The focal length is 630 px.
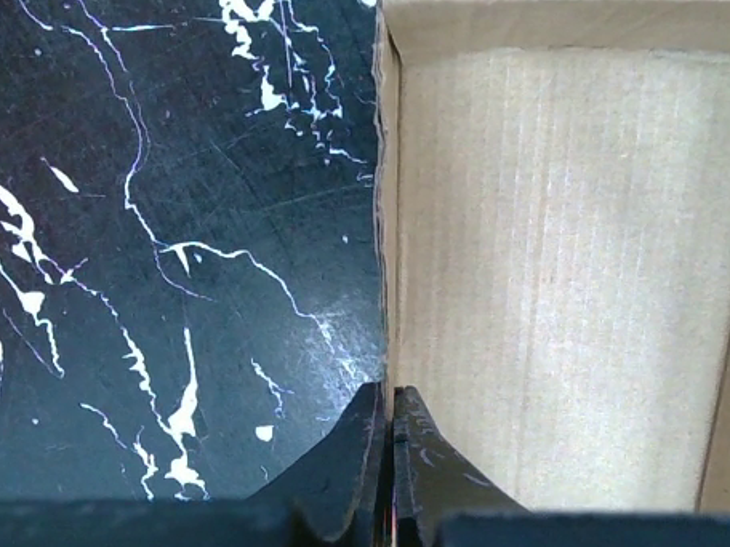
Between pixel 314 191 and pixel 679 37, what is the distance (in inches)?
3.80

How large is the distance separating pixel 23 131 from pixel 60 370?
72 millimetres

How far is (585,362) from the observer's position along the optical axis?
166mm

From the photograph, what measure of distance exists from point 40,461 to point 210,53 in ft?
0.456

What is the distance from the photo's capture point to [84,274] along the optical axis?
0.632 feet

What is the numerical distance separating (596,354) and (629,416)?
21mm

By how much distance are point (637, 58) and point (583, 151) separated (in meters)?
0.024

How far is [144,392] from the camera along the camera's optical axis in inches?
7.62

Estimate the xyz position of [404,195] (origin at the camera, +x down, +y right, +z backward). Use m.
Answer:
(-0.020, 0.010, -0.163)

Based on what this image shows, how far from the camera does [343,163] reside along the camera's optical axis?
17.6cm

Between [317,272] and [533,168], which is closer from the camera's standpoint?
[533,168]

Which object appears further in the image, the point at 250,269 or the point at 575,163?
the point at 250,269

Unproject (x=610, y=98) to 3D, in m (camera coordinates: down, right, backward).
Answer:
(-0.043, 0.060, -0.152)

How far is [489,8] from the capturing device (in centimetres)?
10.3

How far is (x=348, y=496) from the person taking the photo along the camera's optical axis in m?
0.080

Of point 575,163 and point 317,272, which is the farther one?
point 317,272

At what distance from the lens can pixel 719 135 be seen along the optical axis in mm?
150

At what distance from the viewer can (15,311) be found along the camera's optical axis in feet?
0.649

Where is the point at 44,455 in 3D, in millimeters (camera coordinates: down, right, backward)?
(59, -104, -202)

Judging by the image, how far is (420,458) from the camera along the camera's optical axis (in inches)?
3.71

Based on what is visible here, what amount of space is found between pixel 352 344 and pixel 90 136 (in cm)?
9.7
